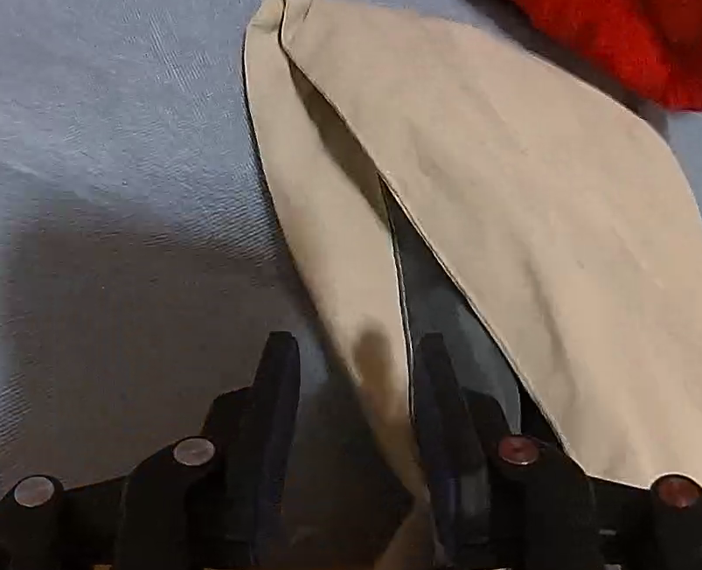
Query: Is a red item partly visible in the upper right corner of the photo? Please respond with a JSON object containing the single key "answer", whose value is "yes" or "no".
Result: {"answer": "yes"}
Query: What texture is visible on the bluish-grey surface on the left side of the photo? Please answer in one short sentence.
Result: The surface shows a fine, ribbed, fabric-like texture.
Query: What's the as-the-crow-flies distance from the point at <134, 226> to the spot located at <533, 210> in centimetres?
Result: 12.1
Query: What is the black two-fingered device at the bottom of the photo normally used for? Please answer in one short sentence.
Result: It is normally used for grasping and holding objects.
